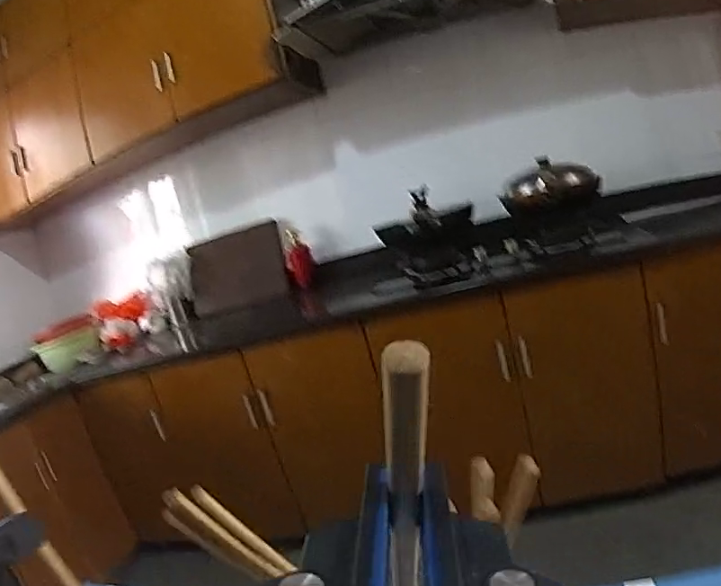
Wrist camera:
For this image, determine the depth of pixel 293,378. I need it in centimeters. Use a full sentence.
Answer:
From the viewpoint of this photo, pixel 293,378 is 157.1 cm away.
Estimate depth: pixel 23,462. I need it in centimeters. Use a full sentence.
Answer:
The depth of pixel 23,462 is 149.6 cm.
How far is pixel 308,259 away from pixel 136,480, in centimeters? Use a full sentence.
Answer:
From pixel 308,259 to pixel 136,480 it is 103.9 cm.
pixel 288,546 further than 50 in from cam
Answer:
Yep.
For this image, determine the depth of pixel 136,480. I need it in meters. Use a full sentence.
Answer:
Looking through the camera, pixel 136,480 is about 1.824 m away.
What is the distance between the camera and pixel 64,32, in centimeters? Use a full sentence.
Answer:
Pixel 64,32 lies at roughly 176.7 cm from the camera.
